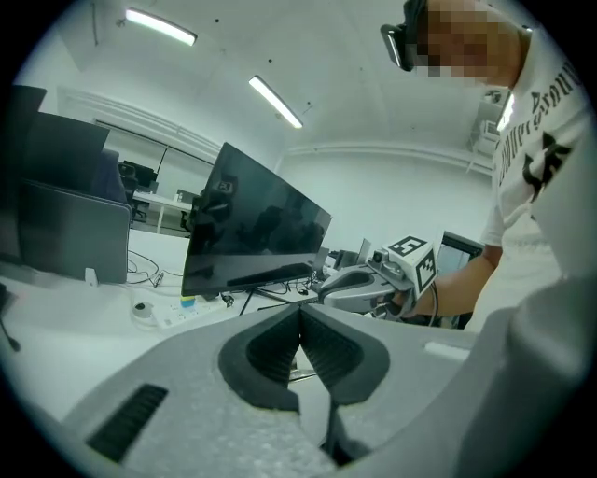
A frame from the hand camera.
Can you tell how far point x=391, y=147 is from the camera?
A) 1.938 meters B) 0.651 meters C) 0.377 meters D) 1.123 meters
A) 1.938 meters
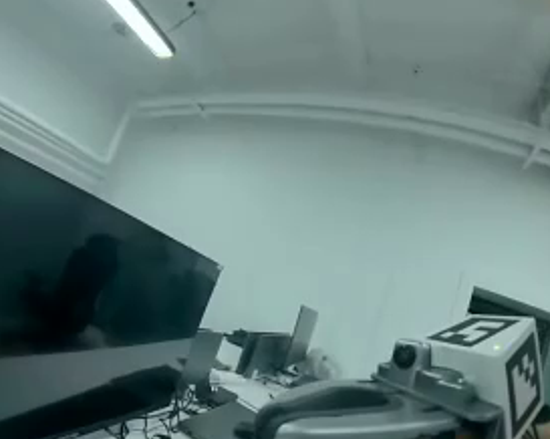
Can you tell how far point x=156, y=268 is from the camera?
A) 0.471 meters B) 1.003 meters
A) 0.471 meters
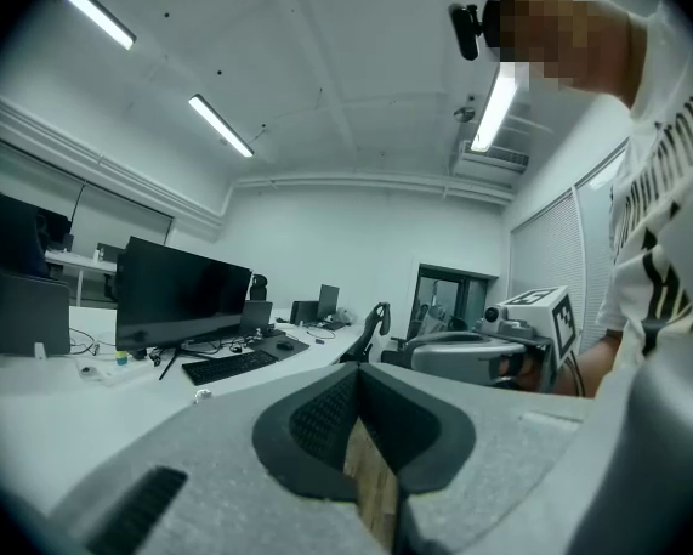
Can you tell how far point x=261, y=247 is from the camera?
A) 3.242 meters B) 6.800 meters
A) 3.242 meters
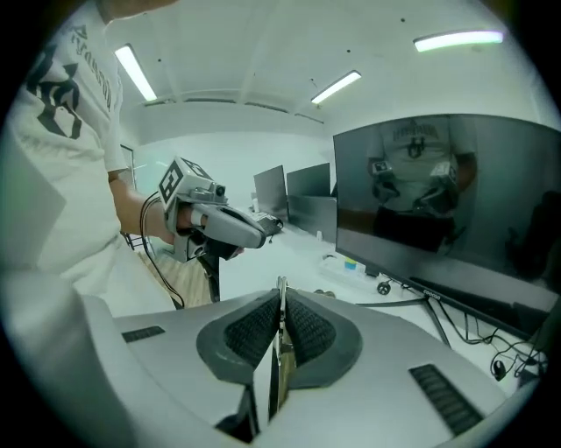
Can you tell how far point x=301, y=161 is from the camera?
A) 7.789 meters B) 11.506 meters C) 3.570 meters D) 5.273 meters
C) 3.570 meters
